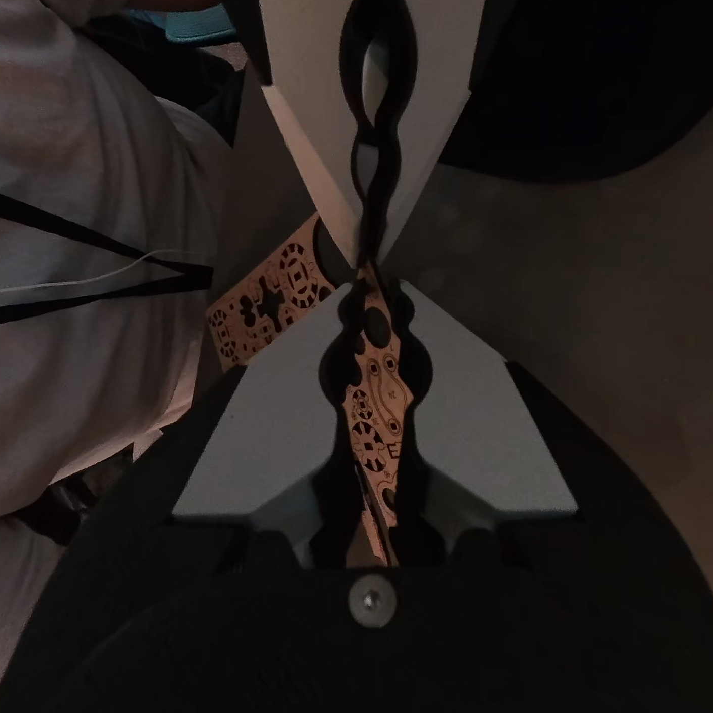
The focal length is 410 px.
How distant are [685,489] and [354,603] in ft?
0.468

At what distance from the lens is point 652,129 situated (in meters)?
0.112

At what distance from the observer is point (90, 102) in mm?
259

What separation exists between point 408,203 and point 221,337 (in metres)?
0.176

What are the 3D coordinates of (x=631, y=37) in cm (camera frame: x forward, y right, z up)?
(10.9, 8.4, 9.8)

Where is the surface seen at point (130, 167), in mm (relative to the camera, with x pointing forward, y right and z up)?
(284, -158, 136)

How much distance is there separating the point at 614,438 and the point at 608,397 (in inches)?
0.61

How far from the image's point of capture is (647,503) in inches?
2.56

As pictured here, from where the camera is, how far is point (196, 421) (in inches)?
3.31

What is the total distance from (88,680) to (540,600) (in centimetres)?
5.2

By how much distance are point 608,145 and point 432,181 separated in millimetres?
69

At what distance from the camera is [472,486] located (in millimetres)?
69

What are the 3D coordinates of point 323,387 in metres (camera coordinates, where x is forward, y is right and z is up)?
(0.092, -0.007, -0.006)

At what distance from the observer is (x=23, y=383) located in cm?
25.7

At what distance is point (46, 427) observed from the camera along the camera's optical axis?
0.275m

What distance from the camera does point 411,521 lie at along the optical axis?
0.202 meters

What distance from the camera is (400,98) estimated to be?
0.111 metres

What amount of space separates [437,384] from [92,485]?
1887 mm
